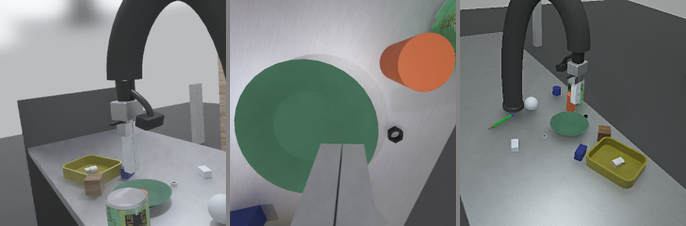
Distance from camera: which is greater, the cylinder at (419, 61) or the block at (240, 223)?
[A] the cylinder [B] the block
[B]
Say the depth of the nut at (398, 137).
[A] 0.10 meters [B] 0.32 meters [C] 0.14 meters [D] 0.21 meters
[D]
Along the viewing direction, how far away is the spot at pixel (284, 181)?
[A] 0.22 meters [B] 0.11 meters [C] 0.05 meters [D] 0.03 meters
[A]
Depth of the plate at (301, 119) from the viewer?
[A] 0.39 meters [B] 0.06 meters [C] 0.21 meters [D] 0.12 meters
[C]
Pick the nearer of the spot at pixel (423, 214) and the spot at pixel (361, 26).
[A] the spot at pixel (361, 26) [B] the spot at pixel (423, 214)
[A]
